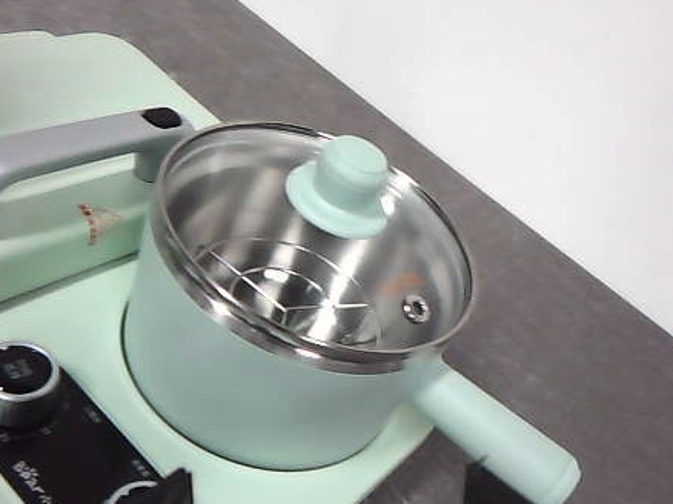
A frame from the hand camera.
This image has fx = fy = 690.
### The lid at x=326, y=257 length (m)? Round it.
0.16 meters

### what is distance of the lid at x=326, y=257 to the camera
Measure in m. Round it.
0.36 meters

